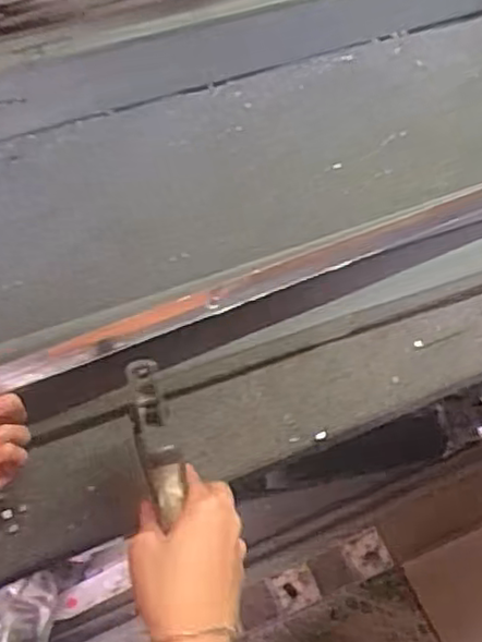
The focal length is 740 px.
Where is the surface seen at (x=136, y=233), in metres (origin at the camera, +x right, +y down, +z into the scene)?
(-0.094, -0.079, 0.666)

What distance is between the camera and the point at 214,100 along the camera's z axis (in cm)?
73.9

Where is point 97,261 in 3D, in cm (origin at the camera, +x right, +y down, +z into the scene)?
(-12.5, -5.2, 64.7)

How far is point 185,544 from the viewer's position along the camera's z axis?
40.6 centimetres

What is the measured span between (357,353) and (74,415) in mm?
233

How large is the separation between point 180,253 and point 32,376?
7.30 inches

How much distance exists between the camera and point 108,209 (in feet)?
2.21

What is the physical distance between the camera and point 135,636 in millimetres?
1280

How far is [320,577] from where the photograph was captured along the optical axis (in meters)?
1.39

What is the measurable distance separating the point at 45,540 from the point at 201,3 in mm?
497

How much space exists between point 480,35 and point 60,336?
1.997 feet

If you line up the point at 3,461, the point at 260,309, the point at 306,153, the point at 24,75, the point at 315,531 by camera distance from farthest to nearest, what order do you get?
the point at 315,531, the point at 306,153, the point at 24,75, the point at 260,309, the point at 3,461

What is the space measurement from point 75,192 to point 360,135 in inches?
11.13

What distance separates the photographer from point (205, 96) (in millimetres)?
745

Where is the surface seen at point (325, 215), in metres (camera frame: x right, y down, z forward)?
(0.079, -0.099, 0.690)

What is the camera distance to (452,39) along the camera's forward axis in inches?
32.73

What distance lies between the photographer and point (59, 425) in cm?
53.9

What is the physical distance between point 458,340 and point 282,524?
0.75 meters

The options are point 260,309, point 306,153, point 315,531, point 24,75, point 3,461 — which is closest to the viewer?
point 3,461

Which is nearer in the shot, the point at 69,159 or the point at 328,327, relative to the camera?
the point at 328,327

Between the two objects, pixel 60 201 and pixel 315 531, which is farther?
pixel 315 531

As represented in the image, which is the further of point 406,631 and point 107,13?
point 406,631

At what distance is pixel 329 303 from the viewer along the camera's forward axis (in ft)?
1.98
